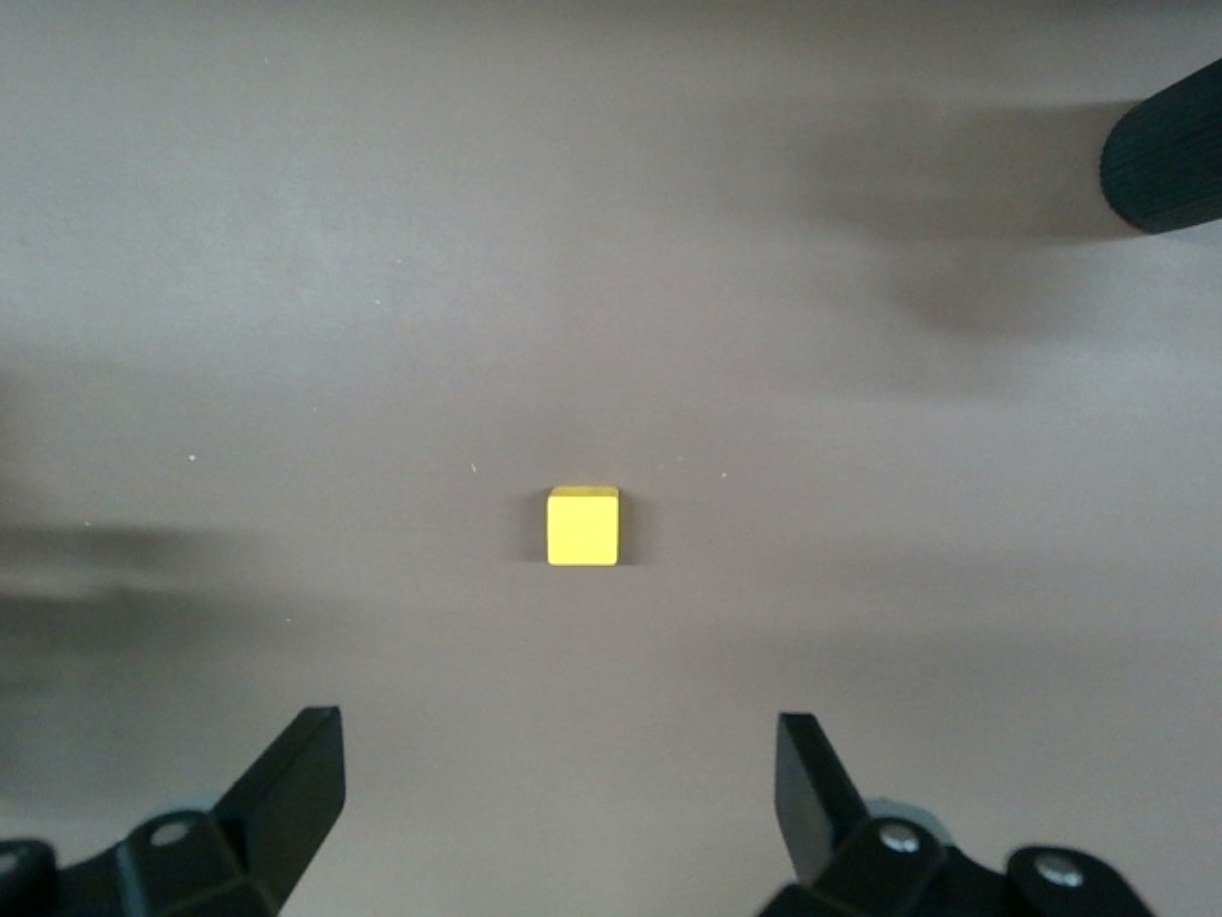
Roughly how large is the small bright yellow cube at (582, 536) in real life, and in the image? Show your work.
True size: about 5.4 cm
Opposite edges: (582, 488), (582, 564)
Apparent size = 564 - 488 = 76 px
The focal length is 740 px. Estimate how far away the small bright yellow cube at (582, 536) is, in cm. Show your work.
Distance = focal length * true size / apparent size = 740 * 5.4 / 76 = 52.6 cm
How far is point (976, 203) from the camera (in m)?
0.536
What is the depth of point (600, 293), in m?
0.552
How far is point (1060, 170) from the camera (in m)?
0.532
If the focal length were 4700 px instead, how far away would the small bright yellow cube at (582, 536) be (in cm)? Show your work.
Distance = focal length * true size / apparent size = 4700 * 5.4 / 76 = 333.9 cm
